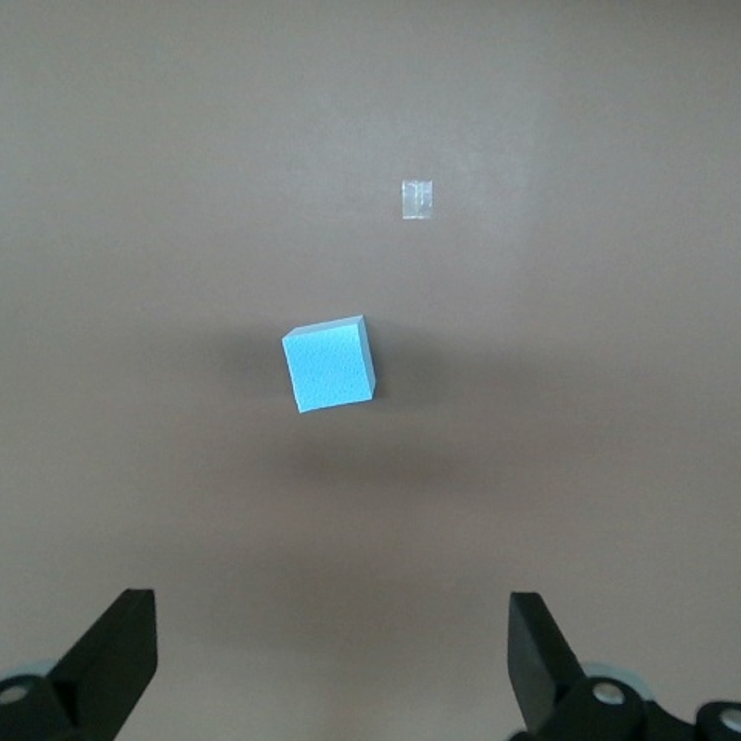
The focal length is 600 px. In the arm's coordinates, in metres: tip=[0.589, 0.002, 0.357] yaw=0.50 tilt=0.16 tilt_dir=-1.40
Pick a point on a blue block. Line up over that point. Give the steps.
Blue block: pixel (331, 365)
Where the gripper would land: (381, 351)
Offset right in the picture ≈ -0.037 m
Offset up in the picture ≈ 0.001 m
Picture right, in the arm's axes = (cos(yaw), sin(yaw)) = (cos(0.50), sin(0.50)) = (0.878, 0.479)
Picture up, in the arm's axes = (-sin(yaw), cos(yaw)) = (-0.479, 0.878)
Move = offset right × picture right + offset up × picture up = -0.037 × (0.878, 0.479) + 0.001 × (-0.479, 0.878) = (-0.033, -0.017) m
Goal = tip + move = (0.589, 0.002) + (-0.033, -0.017) = (0.556, -0.015) m
Length of the move = √((-0.033)² + (-0.017)²) = 0.037 m
Lined up already (within 0.02 m)? 0.037 ≥ 0.02, so no
